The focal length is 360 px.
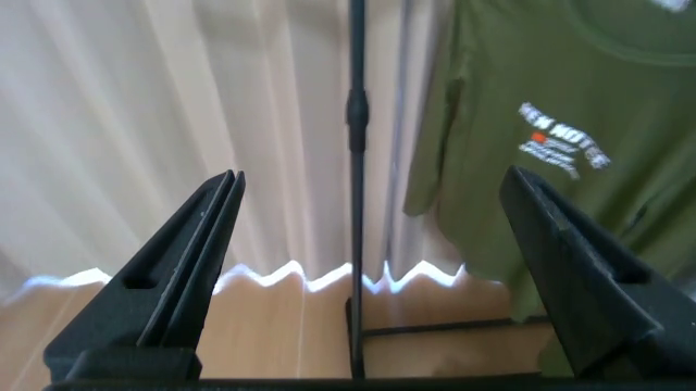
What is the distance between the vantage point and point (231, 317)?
1.08 metres

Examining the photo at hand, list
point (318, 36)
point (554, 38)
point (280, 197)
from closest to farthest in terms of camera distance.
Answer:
point (554, 38)
point (318, 36)
point (280, 197)

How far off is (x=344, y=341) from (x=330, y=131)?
0.61m

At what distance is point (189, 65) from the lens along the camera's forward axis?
63.6 cm

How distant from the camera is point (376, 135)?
0.74 m

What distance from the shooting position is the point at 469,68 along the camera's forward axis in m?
0.50

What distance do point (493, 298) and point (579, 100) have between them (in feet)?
2.73

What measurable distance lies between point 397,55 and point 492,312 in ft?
2.72

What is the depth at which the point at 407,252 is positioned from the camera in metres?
1.02

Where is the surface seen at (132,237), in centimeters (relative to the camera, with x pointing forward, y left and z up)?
(101.3, 61.1, -13.0)

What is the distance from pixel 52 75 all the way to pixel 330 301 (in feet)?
2.85

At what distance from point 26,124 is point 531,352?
134.3cm

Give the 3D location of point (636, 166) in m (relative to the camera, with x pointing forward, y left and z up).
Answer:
(0.382, -0.322, 0.028)

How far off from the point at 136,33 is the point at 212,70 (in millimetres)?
132

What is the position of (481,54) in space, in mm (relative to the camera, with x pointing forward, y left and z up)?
(477, -187, 187)

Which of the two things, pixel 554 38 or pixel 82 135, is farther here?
pixel 82 135

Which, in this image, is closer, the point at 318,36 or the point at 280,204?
the point at 318,36

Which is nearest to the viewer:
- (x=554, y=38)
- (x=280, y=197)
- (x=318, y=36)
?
(x=554, y=38)

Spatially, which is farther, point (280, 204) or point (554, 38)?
point (280, 204)

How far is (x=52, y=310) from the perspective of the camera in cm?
116.4

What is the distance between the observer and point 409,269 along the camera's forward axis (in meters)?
1.09

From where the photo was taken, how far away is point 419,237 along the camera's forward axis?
986mm

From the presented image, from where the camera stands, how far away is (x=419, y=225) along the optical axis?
3.103ft
